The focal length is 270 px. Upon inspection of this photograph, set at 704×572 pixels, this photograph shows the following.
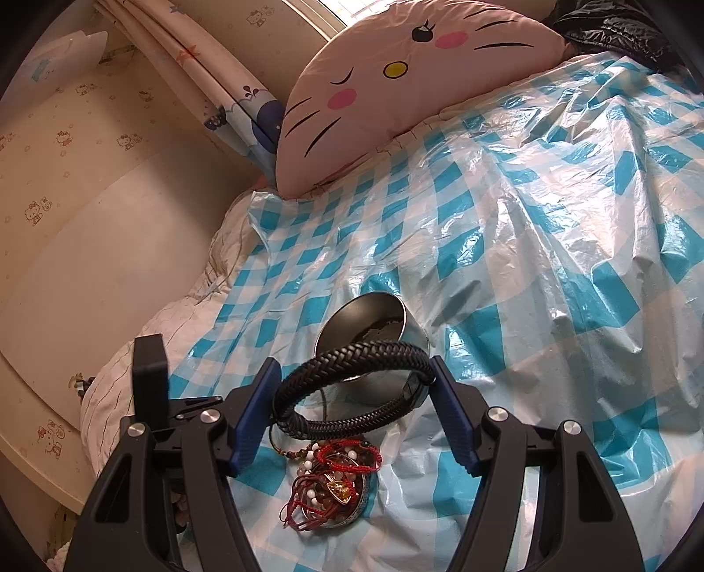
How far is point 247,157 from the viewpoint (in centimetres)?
89.9

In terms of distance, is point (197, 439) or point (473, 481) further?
point (473, 481)

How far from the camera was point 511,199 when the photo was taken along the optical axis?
229 millimetres

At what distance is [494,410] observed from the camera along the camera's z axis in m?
0.072

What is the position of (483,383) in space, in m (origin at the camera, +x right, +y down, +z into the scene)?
(0.092, 0.063, 0.170)

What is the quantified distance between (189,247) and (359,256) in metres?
0.812

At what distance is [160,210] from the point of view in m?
0.824

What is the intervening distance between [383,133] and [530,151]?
0.519m

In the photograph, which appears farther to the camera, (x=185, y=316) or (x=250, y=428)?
(x=185, y=316)

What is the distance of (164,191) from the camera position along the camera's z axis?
2.781 feet

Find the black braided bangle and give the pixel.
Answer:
[352,396]

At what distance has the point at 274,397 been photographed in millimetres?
98

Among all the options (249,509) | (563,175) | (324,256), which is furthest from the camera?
(324,256)

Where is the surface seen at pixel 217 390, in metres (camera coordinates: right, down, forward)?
(-0.227, 0.158, 0.392)

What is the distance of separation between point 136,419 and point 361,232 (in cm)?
44.0

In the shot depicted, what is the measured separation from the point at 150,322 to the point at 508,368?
0.811 meters

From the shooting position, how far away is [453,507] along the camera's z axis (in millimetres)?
113

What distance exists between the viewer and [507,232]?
0.213 m
